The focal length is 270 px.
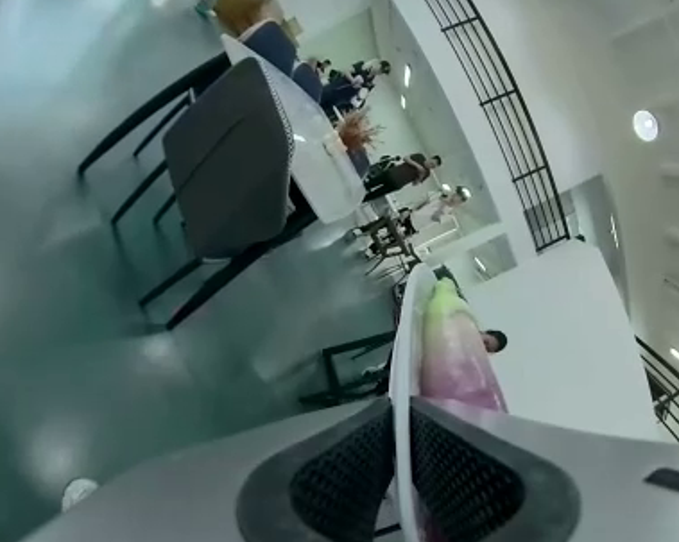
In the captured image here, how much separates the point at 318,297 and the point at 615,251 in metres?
6.689

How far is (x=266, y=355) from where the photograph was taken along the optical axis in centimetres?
138.2

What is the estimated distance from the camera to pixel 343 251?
326.4 cm

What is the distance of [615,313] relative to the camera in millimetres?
2256

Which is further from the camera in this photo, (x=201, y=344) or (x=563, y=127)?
(x=563, y=127)

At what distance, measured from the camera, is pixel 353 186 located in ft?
4.533

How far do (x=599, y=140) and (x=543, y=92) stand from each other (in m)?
1.466

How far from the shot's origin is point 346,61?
6.152 metres

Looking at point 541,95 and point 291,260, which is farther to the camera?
point 541,95

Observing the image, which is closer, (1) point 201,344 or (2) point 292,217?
(2) point 292,217

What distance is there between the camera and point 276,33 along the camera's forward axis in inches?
36.03

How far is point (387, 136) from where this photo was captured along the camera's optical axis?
6.443m

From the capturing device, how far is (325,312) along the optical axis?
86.17 inches

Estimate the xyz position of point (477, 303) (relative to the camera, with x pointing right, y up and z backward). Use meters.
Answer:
(2.299, -0.557, -4.142)

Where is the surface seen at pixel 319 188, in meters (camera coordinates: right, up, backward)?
(-0.065, 0.256, -0.833)

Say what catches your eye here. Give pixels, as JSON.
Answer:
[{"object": "plate", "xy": [400, 351]}, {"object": "eggplant", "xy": [457, 358]}]

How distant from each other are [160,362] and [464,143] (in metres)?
5.149

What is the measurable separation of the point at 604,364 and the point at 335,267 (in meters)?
3.071
